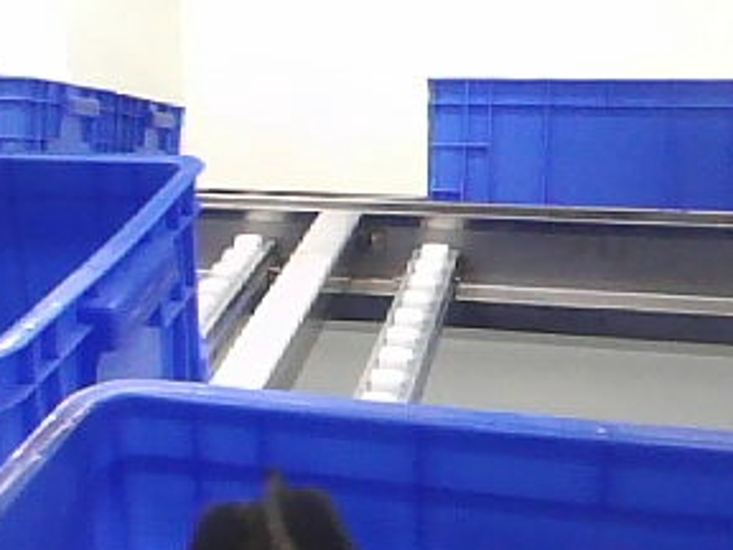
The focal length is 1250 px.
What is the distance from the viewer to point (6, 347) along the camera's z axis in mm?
561

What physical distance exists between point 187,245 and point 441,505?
0.356m

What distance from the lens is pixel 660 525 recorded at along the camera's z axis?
1.615ft

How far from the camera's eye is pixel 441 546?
1.684 feet

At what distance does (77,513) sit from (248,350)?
412 mm

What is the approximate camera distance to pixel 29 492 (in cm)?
45.7

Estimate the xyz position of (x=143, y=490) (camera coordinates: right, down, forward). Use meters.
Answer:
(-0.095, 0.092, 0.531)

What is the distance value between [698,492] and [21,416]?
0.303 metres

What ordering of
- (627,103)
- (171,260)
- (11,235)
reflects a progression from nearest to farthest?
(171,260) → (11,235) → (627,103)

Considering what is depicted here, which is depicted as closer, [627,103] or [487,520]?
[487,520]

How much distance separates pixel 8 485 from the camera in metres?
0.452

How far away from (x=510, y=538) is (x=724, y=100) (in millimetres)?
1062

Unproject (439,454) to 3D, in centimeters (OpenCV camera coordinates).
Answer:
(2.8, 7.0, 49.8)

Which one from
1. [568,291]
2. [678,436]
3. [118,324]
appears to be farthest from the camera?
[568,291]

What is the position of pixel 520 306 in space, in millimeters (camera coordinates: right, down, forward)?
(139, 29, 1161)

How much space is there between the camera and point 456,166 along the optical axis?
60.46 inches

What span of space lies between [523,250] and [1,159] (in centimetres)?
52.0

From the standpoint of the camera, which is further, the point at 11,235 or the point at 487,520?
the point at 11,235

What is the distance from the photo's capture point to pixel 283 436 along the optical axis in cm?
50.8

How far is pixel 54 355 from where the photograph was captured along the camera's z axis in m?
0.610

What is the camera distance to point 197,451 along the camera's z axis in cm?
51.9

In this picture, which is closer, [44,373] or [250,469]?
[250,469]
